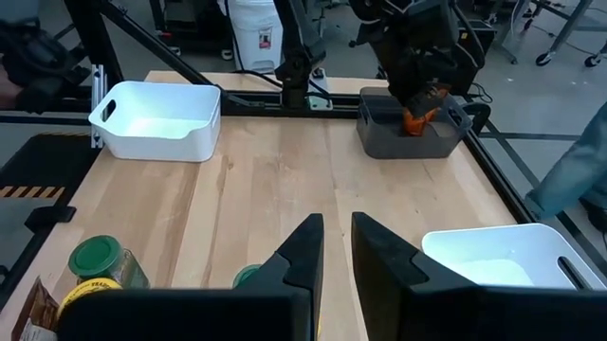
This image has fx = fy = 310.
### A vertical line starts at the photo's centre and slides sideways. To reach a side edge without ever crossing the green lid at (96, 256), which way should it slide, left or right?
Right

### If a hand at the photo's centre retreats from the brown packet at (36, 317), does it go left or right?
Right

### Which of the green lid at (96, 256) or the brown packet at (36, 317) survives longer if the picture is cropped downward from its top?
The brown packet

